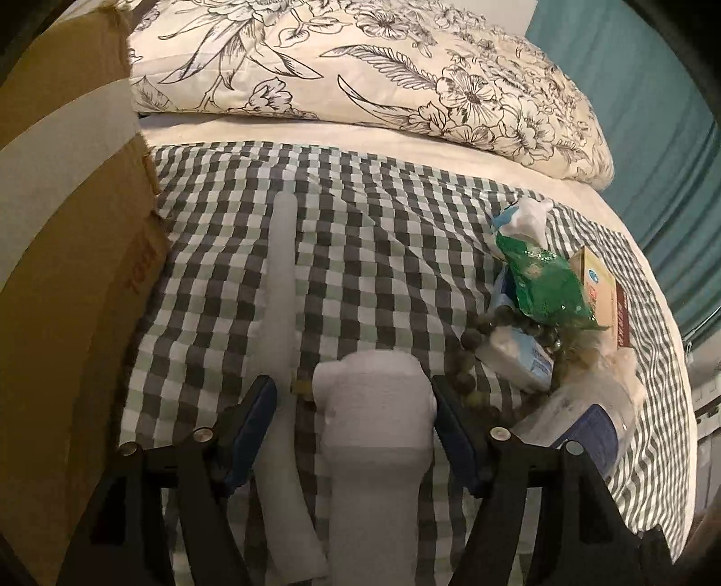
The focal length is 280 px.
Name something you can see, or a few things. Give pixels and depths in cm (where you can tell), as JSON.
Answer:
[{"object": "tissue pack", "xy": [518, 356], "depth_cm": 13.1}, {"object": "green packet", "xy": [541, 283], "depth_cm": 13.1}, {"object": "teal curtain", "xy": [653, 112]}, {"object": "checked bedspread", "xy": [386, 251], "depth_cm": 17.0}, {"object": "white foam block", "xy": [375, 432], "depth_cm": 8.1}, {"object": "yellow-red carton", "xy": [603, 297]}]

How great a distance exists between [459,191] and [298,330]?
7.93 inches

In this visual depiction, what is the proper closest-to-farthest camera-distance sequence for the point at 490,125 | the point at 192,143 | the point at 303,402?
the point at 303,402 < the point at 192,143 < the point at 490,125

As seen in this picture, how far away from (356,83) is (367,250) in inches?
8.37

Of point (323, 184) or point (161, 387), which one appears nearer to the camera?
point (161, 387)

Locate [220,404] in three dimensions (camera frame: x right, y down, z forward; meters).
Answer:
(-0.056, 0.042, 0.107)

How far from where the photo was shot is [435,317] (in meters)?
0.150

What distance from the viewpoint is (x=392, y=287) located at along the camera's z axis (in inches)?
6.15

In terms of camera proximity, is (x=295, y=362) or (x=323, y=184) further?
(x=323, y=184)

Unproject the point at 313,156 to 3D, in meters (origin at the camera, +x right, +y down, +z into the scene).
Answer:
(-0.032, -0.135, 0.217)

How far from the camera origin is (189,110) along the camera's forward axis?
226 millimetres

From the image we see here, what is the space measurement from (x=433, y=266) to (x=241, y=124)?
10.54 inches

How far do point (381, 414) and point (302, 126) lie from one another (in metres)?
0.298

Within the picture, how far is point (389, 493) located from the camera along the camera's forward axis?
0.254ft

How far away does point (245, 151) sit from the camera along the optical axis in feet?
0.688

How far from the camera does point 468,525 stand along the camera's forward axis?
93 mm

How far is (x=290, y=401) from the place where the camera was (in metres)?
0.115

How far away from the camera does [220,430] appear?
0.070 metres
